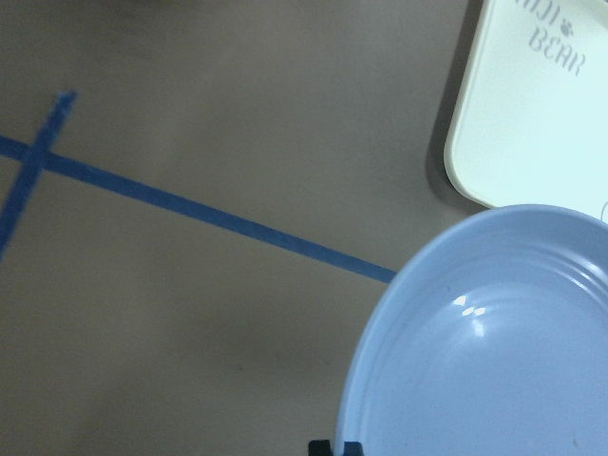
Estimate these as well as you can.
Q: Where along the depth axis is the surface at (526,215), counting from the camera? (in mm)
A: It's 188 mm away.
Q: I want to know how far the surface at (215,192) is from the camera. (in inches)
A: Estimated at 10.8 in.
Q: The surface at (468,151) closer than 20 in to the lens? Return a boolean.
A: true
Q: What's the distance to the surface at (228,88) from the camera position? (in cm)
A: Its depth is about 28.0 cm.
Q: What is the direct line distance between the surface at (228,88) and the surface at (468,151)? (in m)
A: Best guess: 0.187 m.
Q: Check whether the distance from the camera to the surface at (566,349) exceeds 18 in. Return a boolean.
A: false
